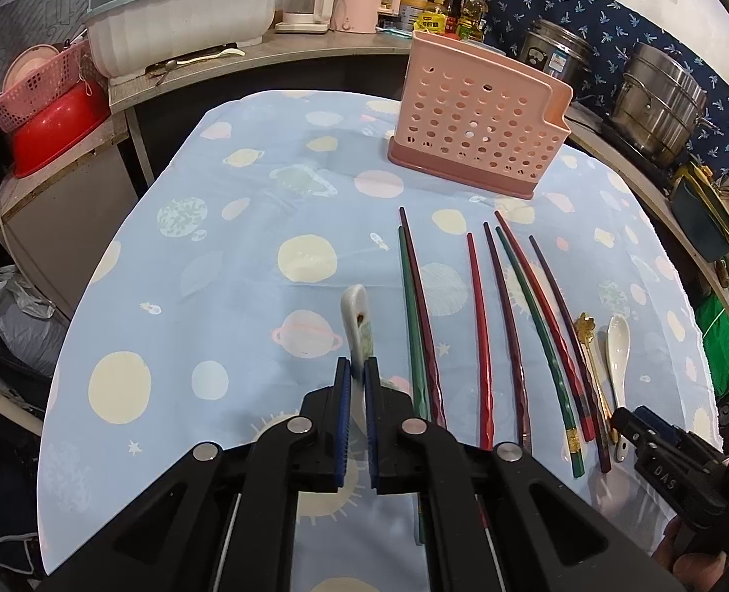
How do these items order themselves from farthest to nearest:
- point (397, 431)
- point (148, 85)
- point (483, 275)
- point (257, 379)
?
point (148, 85)
point (483, 275)
point (257, 379)
point (397, 431)

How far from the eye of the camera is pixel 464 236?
0.269m

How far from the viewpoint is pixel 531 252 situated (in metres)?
0.273

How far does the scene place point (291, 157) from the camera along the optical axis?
0.296m

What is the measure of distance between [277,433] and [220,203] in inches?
9.58

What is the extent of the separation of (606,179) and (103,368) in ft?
2.365

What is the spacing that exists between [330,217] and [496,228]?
0.164 metres

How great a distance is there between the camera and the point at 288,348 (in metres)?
0.189

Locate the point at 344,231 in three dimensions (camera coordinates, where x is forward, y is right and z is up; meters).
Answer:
(0.250, -0.016, 0.053)

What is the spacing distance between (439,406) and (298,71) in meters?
0.634

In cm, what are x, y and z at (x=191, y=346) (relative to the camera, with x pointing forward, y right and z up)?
(17.8, -11.3, -3.4)

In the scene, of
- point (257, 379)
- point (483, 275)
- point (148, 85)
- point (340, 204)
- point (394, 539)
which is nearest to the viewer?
point (394, 539)

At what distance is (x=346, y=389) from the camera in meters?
0.103

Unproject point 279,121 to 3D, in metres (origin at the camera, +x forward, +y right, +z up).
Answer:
(0.335, -0.108, 0.222)

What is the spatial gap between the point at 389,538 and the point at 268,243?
8.81 inches

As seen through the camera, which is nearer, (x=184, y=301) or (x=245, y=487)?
(x=245, y=487)

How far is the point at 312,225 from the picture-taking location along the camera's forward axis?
0.820 feet

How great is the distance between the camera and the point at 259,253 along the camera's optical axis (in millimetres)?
227

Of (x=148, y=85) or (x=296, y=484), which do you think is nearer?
(x=296, y=484)

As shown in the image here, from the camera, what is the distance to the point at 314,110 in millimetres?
356

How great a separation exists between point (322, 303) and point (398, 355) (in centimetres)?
6.2

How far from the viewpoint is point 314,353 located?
191 millimetres
